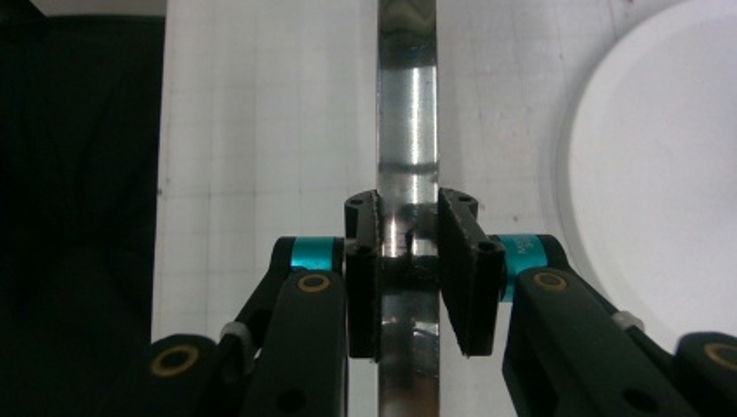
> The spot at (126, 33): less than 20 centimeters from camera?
no
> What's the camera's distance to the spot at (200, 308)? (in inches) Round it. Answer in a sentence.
The spot at (200, 308) sits 7 inches from the camera.
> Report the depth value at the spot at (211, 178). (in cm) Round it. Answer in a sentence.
The spot at (211, 178) appears at a camera distance of 20 centimeters.
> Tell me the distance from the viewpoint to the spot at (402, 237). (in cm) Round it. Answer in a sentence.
The spot at (402, 237) sits 9 centimeters from the camera.
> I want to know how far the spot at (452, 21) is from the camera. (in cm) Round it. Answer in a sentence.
From the viewpoint of this photo, the spot at (452, 21) is 21 centimeters away.
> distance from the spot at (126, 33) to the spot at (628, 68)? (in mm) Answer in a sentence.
The Euclidean distance from the spot at (126, 33) to the spot at (628, 68) measures 410 millimeters.
